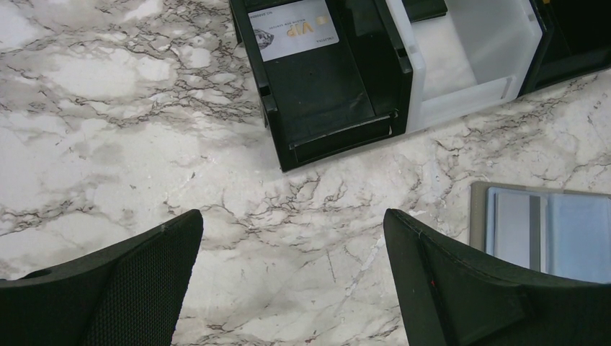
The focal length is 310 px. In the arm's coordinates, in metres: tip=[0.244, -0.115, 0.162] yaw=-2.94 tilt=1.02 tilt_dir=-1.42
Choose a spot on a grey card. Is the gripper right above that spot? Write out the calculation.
Grey card: pixel (293, 28)
Going straight down, the gripper lands at: (285, 218)
Offset right in the image ≈ 0.005 m
Offset up in the image ≈ 0.191 m
Image right, in the arm's axes = (cos(yaw), sin(yaw)) = (cos(-2.94), sin(-2.94)) = (-0.980, -0.200)
Image up, in the arm's axes = (-sin(yaw), cos(yaw)) = (0.200, -0.980)
Move = offset right · image right + offset up · image up = 0.005 · (-0.980, -0.200) + 0.191 · (0.200, -0.980) = (0.033, -0.188) m
Goal = tip + move = (0.244, -0.115) + (0.033, -0.188) = (0.277, -0.303) m
Length of the move = √(0.033² + (-0.188)²) = 0.191 m
Lined up (within 0.02 m)? 0.191 ≥ 0.02, so no
